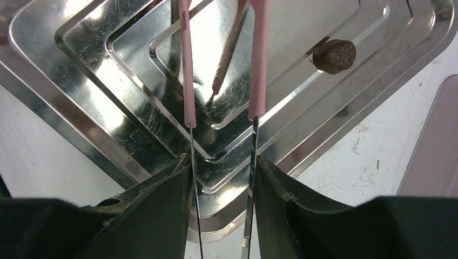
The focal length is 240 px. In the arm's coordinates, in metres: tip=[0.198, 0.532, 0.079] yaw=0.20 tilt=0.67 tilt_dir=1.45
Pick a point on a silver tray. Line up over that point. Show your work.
Silver tray: at (91, 59)
Spot straight below the gripper: (207, 134)
Error right in the image ≈ -0.085 m
Error up in the image ≈ 0.062 m
Image right, in the arm's axes = (cos(yaw), sin(yaw)) = (cos(0.20), sin(0.20)) = (0.980, 0.199)
Image up, in the arm's axes = (-sin(yaw), cos(yaw)) = (-0.199, 0.980)
Move = error right × image right + error up × image up = -0.085 × (0.980, 0.199) + 0.062 × (-0.199, 0.980) = (-0.096, 0.044) m
Target = tip + move = (0.198, 0.532) + (-0.096, 0.044) = (0.102, 0.576) m
Distance to move = √((-0.096)² + 0.044²) = 0.106 m
Lined up before the move (within 0.02 m)? 0.106 ≥ 0.02, so no
